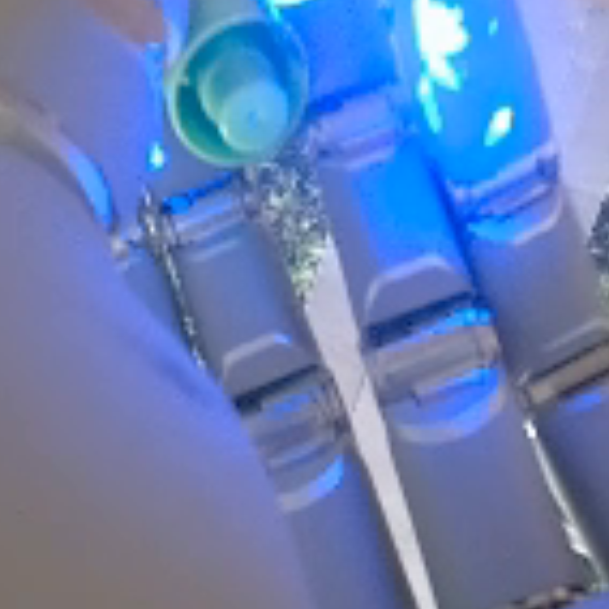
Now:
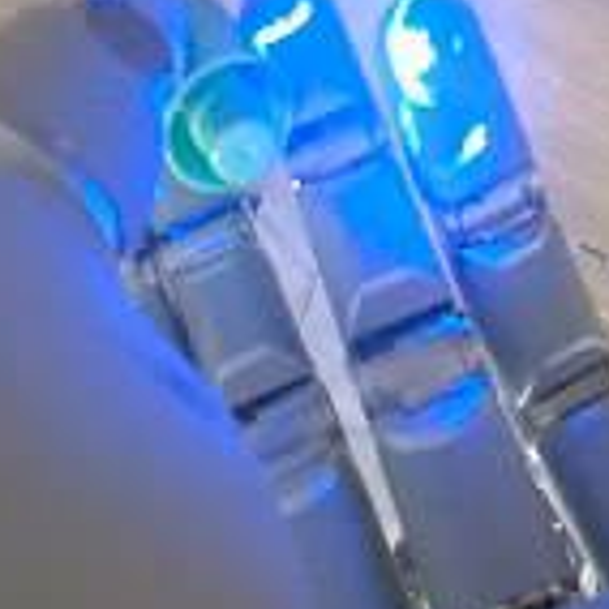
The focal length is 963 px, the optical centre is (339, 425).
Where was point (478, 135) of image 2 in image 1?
moved
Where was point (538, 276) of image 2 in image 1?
moved
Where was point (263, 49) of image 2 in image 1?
moved
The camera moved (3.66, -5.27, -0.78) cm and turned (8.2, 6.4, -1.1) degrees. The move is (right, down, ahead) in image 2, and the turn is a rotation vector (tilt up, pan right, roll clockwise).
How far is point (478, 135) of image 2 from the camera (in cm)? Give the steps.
Same point in image 1: it moved, so can't triangulate
Depth ≈ 12.8 cm
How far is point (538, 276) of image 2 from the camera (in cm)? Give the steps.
Same point in image 1: it moved, so can't triangulate
Depth ≈ 12.9 cm
